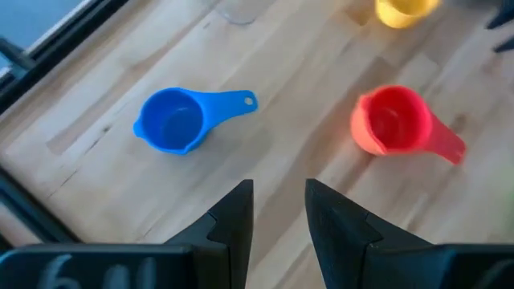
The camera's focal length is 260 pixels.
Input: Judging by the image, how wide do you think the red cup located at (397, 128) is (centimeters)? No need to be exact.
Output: Just about 8 centimeters.
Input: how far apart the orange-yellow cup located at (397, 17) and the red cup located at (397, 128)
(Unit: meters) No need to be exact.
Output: Just about 0.15 meters.
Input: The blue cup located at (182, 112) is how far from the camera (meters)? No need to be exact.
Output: Somewhere near 0.34 meters.
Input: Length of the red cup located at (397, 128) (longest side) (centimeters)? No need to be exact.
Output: Around 11 centimeters, longest side.
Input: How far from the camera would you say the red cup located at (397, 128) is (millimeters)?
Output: Approximately 353 millimeters.
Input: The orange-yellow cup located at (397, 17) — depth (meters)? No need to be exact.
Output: That's 0.36 meters.
